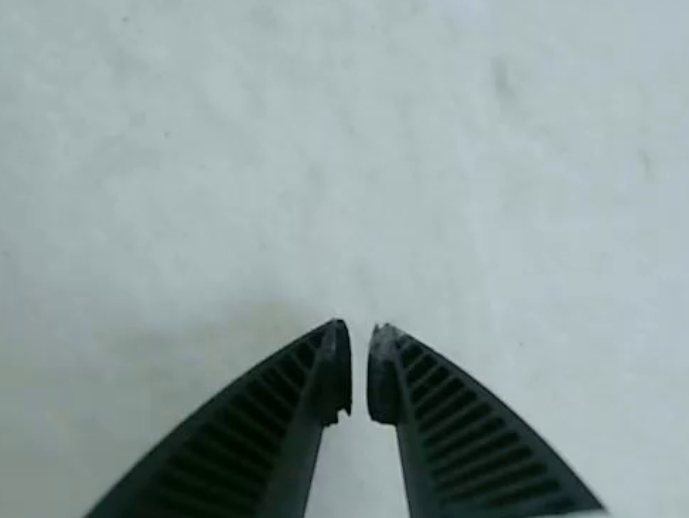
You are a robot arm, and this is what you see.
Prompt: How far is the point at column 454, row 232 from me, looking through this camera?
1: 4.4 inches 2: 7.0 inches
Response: 2

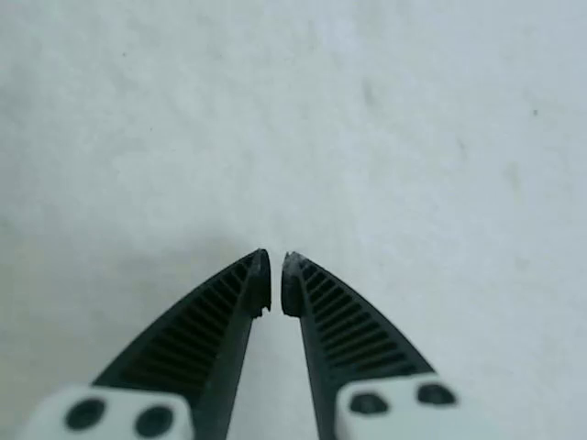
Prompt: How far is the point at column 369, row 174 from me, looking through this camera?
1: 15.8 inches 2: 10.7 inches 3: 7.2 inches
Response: 3

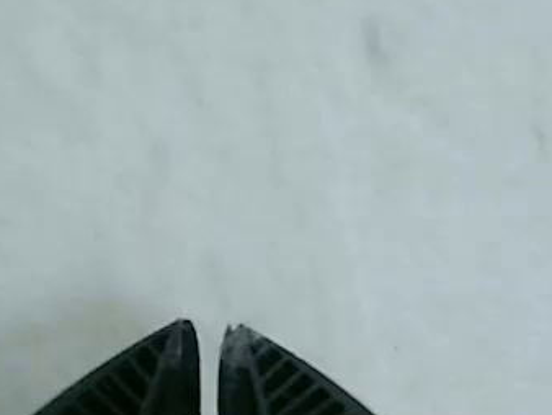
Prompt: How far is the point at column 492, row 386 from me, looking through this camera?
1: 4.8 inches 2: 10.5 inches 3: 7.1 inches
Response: 3

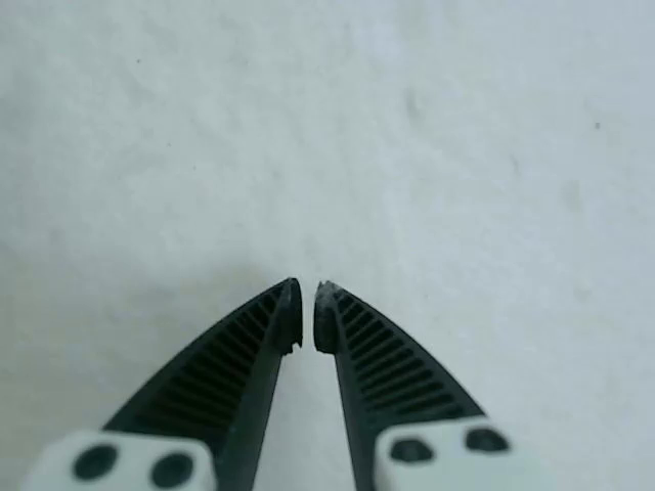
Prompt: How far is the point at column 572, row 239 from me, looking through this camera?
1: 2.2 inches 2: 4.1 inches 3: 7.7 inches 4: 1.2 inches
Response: 3

